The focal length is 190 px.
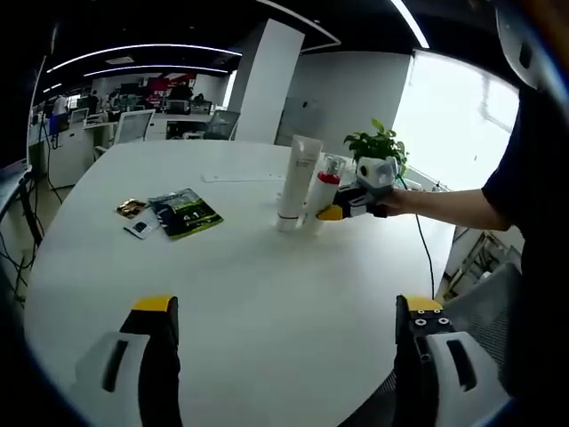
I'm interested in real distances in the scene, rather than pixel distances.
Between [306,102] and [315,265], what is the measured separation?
363.5cm

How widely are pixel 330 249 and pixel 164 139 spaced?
2.334 m

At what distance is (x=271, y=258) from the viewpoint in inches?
11.84

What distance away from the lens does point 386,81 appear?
76.83 inches

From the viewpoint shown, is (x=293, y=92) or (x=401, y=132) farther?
(x=293, y=92)

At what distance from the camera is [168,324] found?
66mm

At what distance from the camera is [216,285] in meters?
0.227

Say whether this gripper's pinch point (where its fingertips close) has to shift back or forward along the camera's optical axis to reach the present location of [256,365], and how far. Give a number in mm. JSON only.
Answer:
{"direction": "forward", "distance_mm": 23}

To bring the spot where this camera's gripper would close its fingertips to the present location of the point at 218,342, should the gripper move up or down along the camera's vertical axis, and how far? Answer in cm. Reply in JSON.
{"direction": "down", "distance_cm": 9.0}

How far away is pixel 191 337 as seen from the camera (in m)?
0.152

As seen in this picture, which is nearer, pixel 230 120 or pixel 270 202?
pixel 270 202

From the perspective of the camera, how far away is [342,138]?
272.0cm

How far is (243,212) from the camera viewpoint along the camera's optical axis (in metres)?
0.398

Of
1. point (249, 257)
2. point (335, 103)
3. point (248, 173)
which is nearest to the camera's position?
point (249, 257)

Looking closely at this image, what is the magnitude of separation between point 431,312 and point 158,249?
331 mm

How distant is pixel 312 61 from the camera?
9.611 ft

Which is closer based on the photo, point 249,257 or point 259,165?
point 249,257

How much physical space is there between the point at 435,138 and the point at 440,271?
2.188 metres

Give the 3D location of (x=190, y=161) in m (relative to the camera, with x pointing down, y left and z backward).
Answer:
(-0.185, 0.349, -0.588)

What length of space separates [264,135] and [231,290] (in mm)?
3040

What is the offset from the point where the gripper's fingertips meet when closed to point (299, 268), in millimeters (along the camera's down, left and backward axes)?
(39, -20, -172)

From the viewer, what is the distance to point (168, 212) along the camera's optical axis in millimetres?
319

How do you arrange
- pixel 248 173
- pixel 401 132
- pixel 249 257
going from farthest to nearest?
pixel 401 132
pixel 248 173
pixel 249 257

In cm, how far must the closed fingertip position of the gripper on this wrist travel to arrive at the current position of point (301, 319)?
12.5

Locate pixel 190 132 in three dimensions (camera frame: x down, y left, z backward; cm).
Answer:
(-102.4, 123.4, -198.2)

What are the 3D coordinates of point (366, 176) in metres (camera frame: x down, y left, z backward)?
(-0.075, -0.160, -0.357)

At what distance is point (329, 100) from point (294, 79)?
123.0 cm
